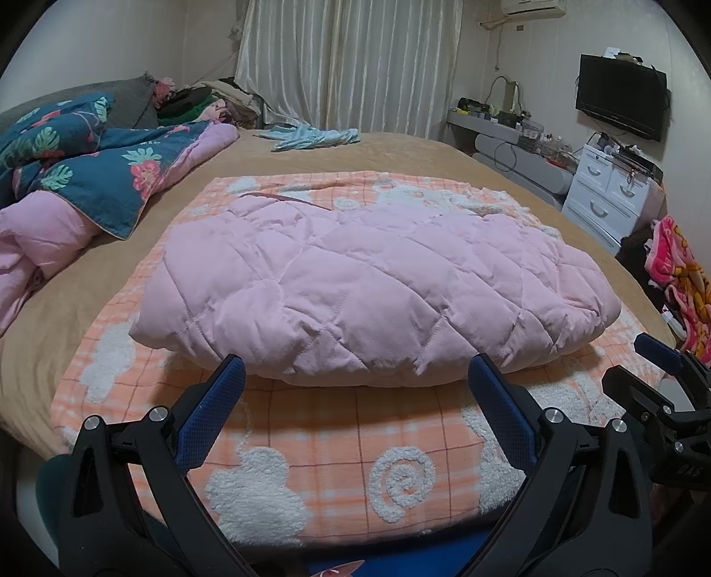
1. Which is at a greater distance from the camera, the point at (x=394, y=94) or the pink quilted padded garment at pixel (x=369, y=284)?
the point at (x=394, y=94)
2. Would you say the light blue garment at pixel (x=311, y=136) sits under 700 millimetres away from the camera?
no
3. Depth of the orange-and-white fleece blanket at pixel (x=338, y=462) from the viewer in millimeters?
211 millimetres
4. whether the point at (x=563, y=352) is farther from the viewer than the point at (x=558, y=286)
no
5. Is the point at (x=348, y=243) less than 190 millimetres away from where the picture was taken?
no
